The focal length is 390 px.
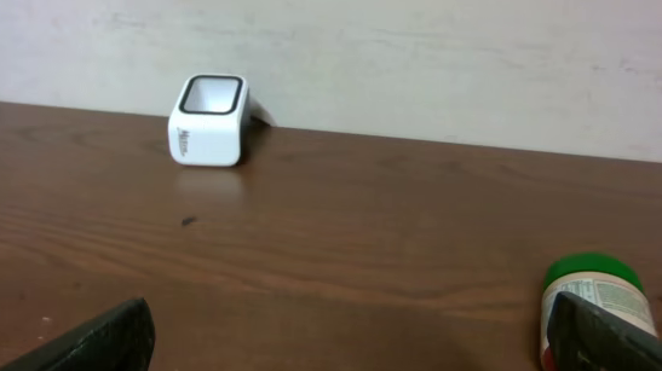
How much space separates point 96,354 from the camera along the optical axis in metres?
0.076

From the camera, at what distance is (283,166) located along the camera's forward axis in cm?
52.2

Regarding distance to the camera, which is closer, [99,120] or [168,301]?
[168,301]

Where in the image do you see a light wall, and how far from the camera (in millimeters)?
[443,44], 542 millimeters

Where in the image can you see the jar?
[596,293]

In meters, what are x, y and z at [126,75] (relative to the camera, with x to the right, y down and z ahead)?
(-0.324, -0.175, 0.633)

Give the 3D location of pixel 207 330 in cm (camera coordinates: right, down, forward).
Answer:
(-9.2, 10.8, 29.5)

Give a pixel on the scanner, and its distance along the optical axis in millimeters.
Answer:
(211, 119), 487 millimeters

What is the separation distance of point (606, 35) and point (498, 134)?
0.187 meters

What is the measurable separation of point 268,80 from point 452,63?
0.894 ft

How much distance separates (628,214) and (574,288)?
27.6 centimetres

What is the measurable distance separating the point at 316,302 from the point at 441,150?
0.350 meters

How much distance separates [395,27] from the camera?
0.540 m

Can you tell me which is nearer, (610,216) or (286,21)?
(610,216)

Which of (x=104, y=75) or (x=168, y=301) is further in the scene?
(x=104, y=75)

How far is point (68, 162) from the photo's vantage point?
1.667ft

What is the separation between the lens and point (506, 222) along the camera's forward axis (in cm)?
42.9

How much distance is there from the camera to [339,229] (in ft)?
1.342

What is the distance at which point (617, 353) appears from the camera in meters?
0.069

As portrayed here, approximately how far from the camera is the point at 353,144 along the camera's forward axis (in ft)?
1.943
